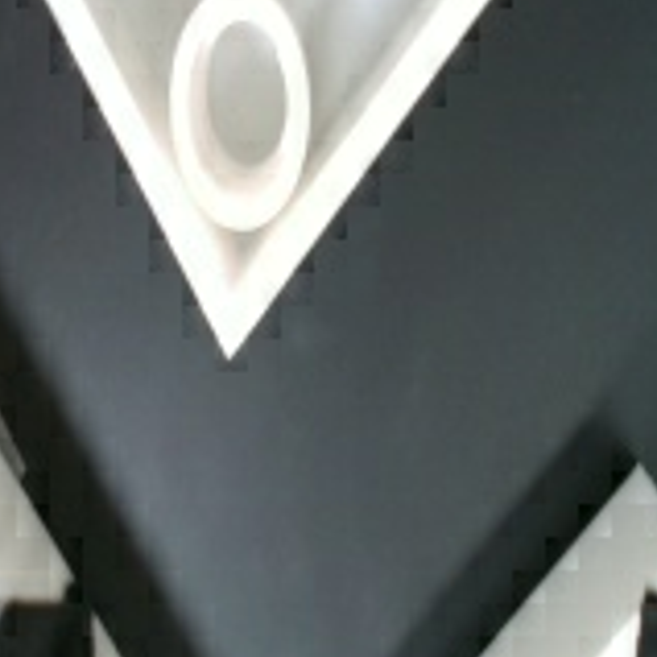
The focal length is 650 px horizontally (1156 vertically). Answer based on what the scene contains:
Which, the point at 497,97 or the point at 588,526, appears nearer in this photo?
the point at 497,97

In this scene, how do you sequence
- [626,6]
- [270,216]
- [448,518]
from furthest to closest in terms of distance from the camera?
1. [448,518]
2. [626,6]
3. [270,216]

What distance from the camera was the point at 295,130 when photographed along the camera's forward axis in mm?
155

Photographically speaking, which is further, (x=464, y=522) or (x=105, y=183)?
(x=464, y=522)

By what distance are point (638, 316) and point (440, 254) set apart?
61mm

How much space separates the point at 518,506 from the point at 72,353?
13.7 centimetres

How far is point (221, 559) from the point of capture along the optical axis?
203mm

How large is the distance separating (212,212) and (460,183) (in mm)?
73

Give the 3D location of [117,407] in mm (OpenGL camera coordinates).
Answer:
(-62, -13, -192)

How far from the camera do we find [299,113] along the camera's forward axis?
0.506 feet

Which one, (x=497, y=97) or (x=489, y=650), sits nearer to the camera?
(x=497, y=97)

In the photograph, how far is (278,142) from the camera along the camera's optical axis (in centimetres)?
18.1

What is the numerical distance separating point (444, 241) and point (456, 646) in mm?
76

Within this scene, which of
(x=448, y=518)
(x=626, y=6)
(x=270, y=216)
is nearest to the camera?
(x=270, y=216)

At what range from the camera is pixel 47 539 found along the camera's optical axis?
19.1cm

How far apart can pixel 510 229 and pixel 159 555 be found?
0.12 m

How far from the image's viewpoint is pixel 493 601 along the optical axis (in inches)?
8.31

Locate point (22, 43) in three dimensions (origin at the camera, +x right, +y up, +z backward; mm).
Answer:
(-82, 43, -173)

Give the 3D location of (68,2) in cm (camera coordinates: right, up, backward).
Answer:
(-5.9, 4.1, -14.6)

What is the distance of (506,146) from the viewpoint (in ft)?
0.61

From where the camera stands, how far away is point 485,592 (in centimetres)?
21.0

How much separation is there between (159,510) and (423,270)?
89 millimetres

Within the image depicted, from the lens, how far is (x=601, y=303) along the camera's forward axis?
19.5cm
